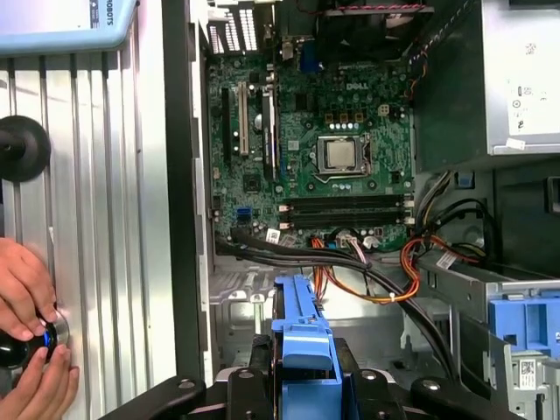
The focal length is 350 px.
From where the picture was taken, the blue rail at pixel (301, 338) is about 0.126 m away.
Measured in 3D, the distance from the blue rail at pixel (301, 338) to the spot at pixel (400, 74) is 0.391 m.
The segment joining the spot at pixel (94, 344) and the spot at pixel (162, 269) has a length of 0.131 m.
